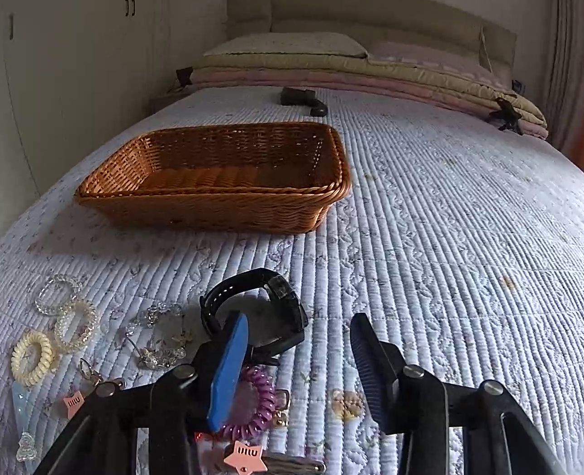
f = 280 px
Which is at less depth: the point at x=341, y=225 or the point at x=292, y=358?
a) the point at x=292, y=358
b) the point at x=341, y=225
a)
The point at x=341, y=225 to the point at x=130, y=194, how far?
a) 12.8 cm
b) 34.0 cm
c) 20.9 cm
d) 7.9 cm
c)
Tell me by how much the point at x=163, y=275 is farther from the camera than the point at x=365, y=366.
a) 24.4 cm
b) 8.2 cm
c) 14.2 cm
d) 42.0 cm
c)
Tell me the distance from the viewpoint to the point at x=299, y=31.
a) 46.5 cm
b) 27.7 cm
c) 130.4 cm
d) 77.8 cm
c)
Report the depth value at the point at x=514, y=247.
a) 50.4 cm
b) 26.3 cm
b)
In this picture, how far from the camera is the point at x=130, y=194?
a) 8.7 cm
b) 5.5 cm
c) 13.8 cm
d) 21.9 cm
d)
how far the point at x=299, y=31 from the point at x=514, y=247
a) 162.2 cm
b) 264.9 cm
a)
